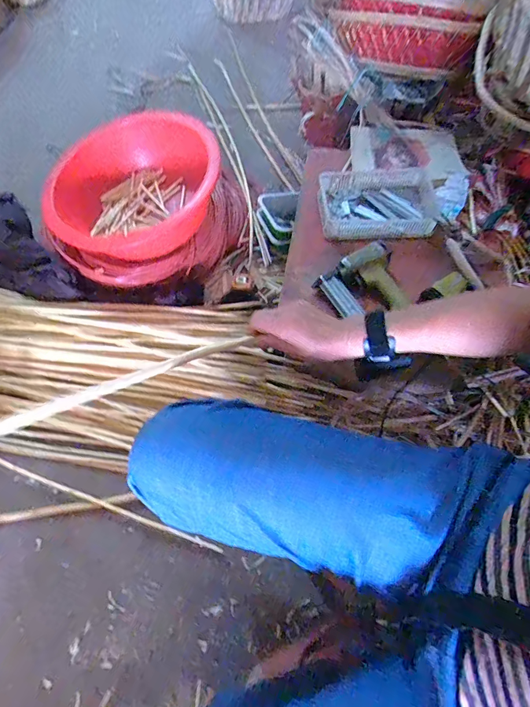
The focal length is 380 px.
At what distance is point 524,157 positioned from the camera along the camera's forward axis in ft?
2.69

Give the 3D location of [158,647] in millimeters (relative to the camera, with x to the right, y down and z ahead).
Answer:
(-194, 533, 685)

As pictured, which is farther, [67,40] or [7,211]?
[67,40]

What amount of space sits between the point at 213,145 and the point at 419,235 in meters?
0.55

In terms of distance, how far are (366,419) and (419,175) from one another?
57.4 centimetres

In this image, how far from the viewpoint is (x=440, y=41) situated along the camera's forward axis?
95.0cm

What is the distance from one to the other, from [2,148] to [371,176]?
1.35 metres

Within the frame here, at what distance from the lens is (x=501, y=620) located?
30.0 cm

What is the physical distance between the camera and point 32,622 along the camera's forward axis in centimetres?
69.7

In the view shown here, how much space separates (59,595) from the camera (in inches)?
28.32

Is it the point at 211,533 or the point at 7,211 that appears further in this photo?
the point at 7,211

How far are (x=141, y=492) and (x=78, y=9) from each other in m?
2.24

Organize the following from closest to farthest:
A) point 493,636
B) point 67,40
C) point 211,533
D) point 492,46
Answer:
1. point 493,636
2. point 211,533
3. point 492,46
4. point 67,40

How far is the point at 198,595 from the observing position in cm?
72.7

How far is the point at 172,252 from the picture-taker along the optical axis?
96.1cm

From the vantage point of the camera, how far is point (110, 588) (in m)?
0.73

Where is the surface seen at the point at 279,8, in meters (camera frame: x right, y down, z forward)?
(0.064, -1.548, 1.695)

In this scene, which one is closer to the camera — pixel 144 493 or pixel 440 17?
pixel 144 493

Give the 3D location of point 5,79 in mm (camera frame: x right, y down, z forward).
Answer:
(-1052, -1111, 1531)

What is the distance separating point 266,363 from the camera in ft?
2.76

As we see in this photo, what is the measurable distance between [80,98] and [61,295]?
1088 millimetres

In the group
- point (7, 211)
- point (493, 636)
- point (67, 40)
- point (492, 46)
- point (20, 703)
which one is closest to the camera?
point (493, 636)

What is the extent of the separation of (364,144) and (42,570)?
46.92 inches
